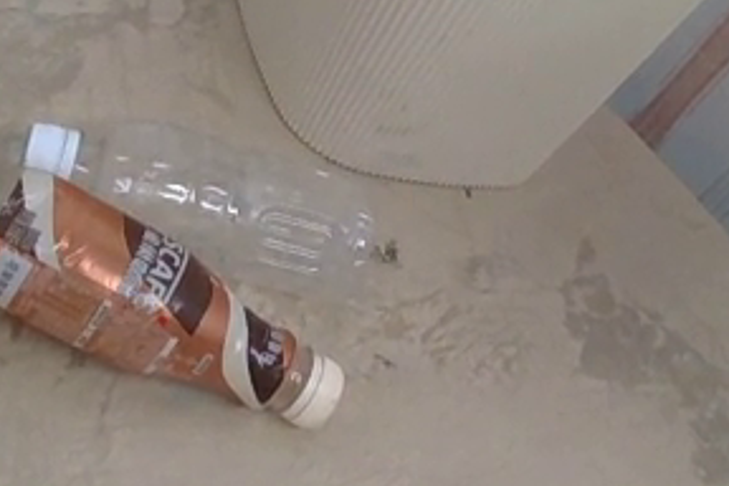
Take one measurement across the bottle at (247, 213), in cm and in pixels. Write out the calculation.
Actual span ≈ 16.0 cm
Edges: (28, 151), (371, 249)
Span in the image = √((371 − 28)² + (249 − 151)²) = 357 px
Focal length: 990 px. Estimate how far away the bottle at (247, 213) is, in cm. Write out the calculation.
Distance = focal length × actual span / span in the image = 990 × 16.0 / 357 = 44.4 cm
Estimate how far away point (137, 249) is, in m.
0.39
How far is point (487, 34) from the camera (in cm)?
50.3
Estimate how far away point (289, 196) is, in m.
0.46
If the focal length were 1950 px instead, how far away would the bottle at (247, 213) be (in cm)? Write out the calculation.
Distance = focal length × actual span / span in the image = 1950 × 16.0 / 357 = 87.4 cm
